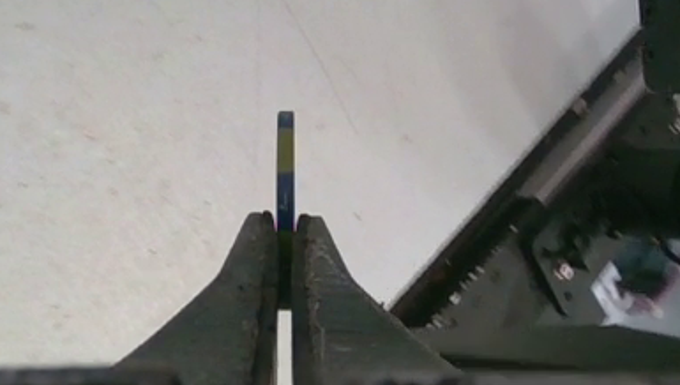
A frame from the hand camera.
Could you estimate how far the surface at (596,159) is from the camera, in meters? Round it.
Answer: 0.55 meters
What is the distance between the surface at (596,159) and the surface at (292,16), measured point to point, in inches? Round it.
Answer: 10 inches
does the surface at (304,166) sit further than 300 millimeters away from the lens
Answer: Yes
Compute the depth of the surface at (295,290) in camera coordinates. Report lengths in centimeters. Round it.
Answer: 11 centimeters
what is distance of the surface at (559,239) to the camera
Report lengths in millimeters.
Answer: 527 millimeters
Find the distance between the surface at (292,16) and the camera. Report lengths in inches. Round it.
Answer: 16 inches
